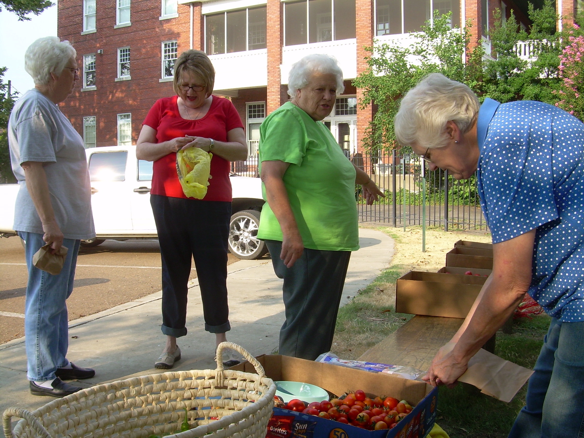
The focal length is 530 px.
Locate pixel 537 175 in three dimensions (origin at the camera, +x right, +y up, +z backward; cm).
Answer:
(75, 13, -162)

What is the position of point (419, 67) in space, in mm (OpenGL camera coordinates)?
(4139, 4898, -17094)

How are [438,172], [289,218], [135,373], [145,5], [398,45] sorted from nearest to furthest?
[289,218] → [135,373] → [438,172] → [398,45] → [145,5]

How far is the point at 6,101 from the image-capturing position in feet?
75.5

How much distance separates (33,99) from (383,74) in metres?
16.7

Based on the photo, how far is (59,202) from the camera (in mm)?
3084

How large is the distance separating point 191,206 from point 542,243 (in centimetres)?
226

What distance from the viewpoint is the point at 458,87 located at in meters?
1.87

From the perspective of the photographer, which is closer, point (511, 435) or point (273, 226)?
point (511, 435)

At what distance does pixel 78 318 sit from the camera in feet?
16.0

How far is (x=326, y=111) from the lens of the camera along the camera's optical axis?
296 cm

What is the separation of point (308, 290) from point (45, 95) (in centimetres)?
192

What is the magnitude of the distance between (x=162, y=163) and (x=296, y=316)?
1.41m

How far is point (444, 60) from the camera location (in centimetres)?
1688

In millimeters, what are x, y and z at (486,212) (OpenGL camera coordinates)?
(673, 23, -1823)

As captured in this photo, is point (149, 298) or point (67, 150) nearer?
point (67, 150)

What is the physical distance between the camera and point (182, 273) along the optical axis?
3.55m

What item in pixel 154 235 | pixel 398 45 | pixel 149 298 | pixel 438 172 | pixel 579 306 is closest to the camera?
pixel 579 306

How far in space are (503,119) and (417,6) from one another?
20.0m

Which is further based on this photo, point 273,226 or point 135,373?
point 135,373

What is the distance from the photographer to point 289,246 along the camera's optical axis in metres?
2.69

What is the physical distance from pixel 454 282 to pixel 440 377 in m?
1.75

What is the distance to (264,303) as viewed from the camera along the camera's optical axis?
17.6ft
